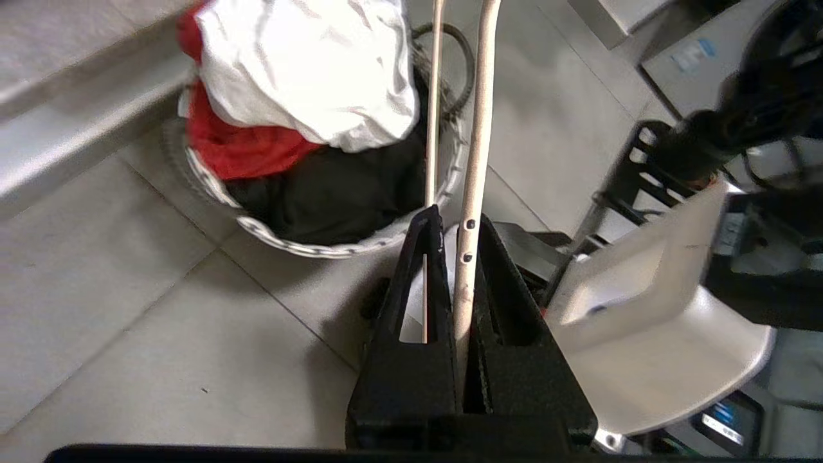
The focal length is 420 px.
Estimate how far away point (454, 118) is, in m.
0.62
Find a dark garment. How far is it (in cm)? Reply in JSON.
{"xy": [341, 195], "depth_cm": 53.6}
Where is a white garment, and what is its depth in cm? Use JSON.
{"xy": [307, 66], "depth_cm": 43.1}
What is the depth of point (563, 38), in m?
1.33
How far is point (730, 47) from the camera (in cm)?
121.9
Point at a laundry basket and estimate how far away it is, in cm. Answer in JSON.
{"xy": [198, 174], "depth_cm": 47.1}
